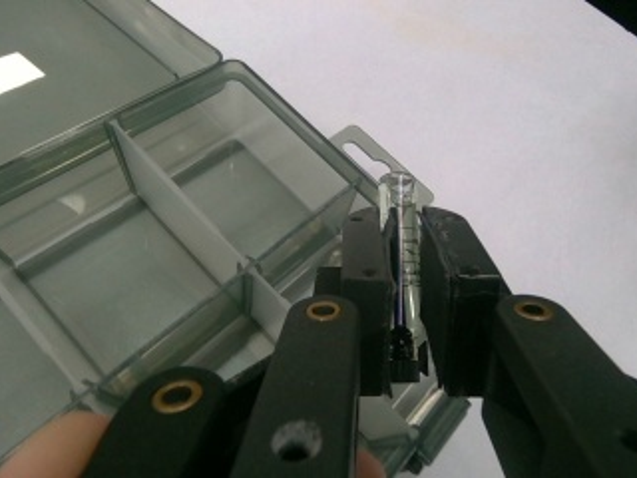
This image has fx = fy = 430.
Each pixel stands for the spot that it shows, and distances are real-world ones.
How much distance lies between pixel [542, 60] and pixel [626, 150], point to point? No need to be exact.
approx. 73 mm
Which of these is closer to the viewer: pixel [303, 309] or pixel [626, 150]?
pixel [303, 309]
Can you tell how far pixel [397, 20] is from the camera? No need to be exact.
approx. 246 mm
